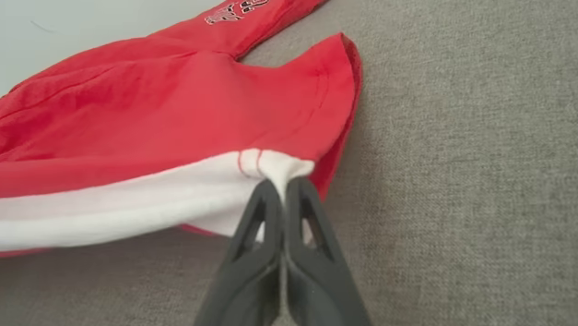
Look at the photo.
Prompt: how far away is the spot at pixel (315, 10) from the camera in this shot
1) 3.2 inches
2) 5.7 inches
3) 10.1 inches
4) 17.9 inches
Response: 3

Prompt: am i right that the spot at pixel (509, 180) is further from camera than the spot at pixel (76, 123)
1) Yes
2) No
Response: 2

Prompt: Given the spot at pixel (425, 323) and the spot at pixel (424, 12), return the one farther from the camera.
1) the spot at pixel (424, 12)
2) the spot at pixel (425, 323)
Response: 1

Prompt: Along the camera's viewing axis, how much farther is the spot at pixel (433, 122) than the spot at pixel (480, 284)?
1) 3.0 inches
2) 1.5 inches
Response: 2

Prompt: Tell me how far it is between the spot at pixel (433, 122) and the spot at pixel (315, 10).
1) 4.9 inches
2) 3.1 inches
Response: 1

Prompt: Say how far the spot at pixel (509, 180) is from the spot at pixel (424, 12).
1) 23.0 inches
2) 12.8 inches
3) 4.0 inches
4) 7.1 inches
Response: 3

